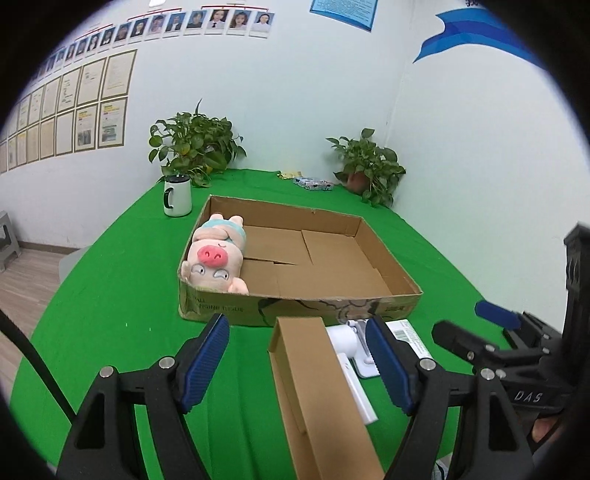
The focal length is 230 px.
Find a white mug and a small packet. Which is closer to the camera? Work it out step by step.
White mug: at (178, 196), depth ≈ 54.9 cm
Small packet: at (313, 184), depth ≈ 108.0 cm
Depths: 54.9 < 108.0
Answer: white mug
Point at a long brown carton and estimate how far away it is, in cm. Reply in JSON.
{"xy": [317, 391], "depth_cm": 20.8}
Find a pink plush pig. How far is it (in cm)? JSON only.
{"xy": [216, 255], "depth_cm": 30.3}
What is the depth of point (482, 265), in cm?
61.3
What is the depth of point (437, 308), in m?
0.486
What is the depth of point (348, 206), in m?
1.002
